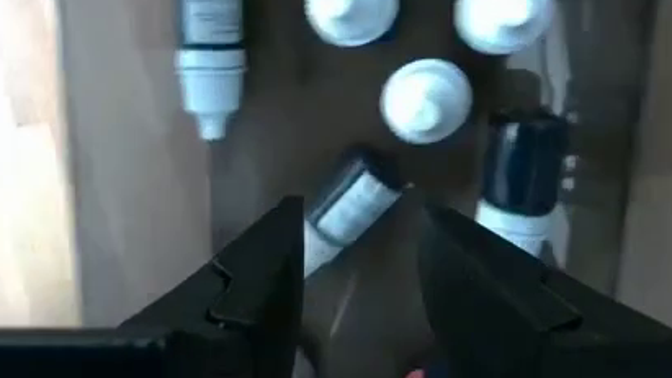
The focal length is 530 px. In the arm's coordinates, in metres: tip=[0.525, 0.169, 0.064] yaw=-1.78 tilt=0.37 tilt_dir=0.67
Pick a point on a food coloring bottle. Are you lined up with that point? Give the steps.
Food coloring bottle: pixel (345, 200)
Where the gripper would land: (394, 194)
Error right in the image ~ -0.013 m
Error up in the image ~ -0.002 m
Image right, in the arm's axes = (cos(yaw), sin(yaw)) = (cos(-1.78), sin(-1.78)) = (-0.208, -0.978)
Image up, in the arm's axes = (-sin(yaw), cos(yaw)) = (0.978, -0.208)
Move = error right * image right + error up * image up = -0.013 * (-0.208, -0.978) + (-0.002) * (0.978, -0.208) = (0.001, 0.013) m
New position = tip + move = (0.525, 0.169) + (0.001, 0.013) = (0.526, 0.182) m
Length of the move = sqrt(0.001**2 + 0.013**2) = 0.013 m
Lined up (within 0.02 m)? 0.013 < 0.02, so yes
